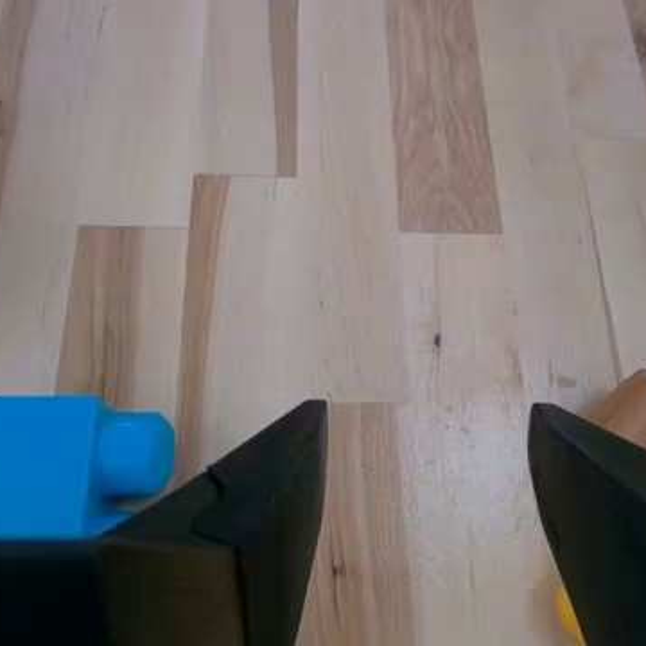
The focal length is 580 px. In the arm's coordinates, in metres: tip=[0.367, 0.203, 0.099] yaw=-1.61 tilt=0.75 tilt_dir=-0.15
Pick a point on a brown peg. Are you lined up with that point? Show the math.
Brown peg: pixel (645, 413)
Going straight down, the gripper lands at: (372, 490)
Gap right in the image ≈ 0.094 m
Gap up in the image ≈ 0.025 m
Image right, in the arm's axes = (cos(yaw), sin(yaw)) = (cos(-1.61), sin(-1.61)) = (-0.039, -0.999)
Image up, in the arm's axes = (-sin(yaw), cos(yaw)) = (0.999, -0.039)
Move = gap right × image right + gap up × image up = 0.094 × (-0.039, -0.999) + 0.025 × (0.999, -0.039) = (0.021, -0.095) m
Target = tip + move = (0.367, 0.203) + (0.021, -0.095) = (0.388, 0.108) m
Length of the move = √(0.021² + (-0.095)²) = 0.097 m
Lined up (within 0.02 m)? 0.097 ≥ 0.02, so no
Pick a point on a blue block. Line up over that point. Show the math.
Blue block: pixel (58, 469)
Going straight down, the gripper lands at: (372, 490)
Gap right in the image ≈ -0.097 m
Gap up in the image ≈ 0.001 m
Image right, in the arm's axes = (cos(yaw), sin(yaw)) = (cos(-1.61), sin(-1.61)) = (-0.039, -0.999)
Image up, in the arm's axes = (-sin(yaw), cos(yaw)) = (0.999, -0.039)
Move = gap right × image right + gap up × image up = -0.097 × (-0.039, -0.999) + 0.001 × (0.999, -0.039) = (0.005, 0.097) m
Target = tip + move = (0.367, 0.203) + (0.005, 0.097) = (0.372, 0.300) m
Length of the move = √(0.005² + 0.097²) = 0.097 m
Lined up before the move (within 0.02 m)? 0.097 ≥ 0.02, so no
